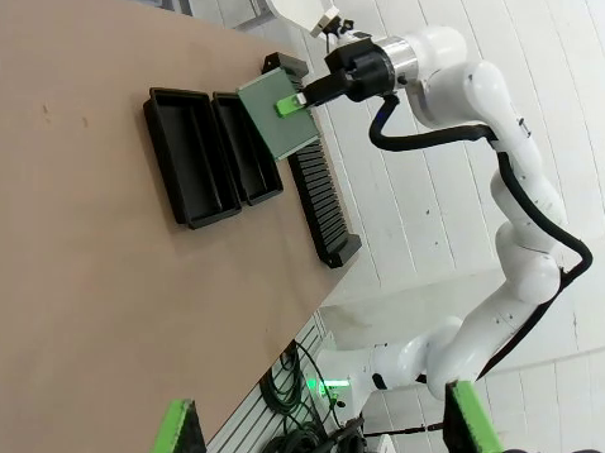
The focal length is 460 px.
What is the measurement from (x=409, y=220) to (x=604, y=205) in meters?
0.966

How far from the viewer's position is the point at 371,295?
7.356 ft

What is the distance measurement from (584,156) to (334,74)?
1.752 metres

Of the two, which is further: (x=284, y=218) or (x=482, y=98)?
(x=284, y=218)

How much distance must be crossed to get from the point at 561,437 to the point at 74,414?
263.7 cm

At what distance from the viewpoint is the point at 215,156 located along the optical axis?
672 millimetres

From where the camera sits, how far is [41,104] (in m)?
0.409

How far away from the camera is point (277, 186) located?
81.3 cm

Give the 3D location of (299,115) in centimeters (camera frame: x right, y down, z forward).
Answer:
(-0.6, -15.8, 64.0)

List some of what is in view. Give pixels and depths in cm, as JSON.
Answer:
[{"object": "board", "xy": [275, 119], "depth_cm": 63.3}]

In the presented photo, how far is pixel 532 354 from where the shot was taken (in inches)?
81.18

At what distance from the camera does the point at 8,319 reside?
12.88 inches

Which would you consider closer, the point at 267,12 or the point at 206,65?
the point at 206,65

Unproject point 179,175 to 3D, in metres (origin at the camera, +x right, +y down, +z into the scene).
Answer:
(-0.157, -0.066, 0.567)

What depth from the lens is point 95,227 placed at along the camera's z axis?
44.9cm

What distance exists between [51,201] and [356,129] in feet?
6.126

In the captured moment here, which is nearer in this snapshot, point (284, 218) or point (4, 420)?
point (4, 420)

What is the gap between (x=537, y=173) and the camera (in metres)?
0.695
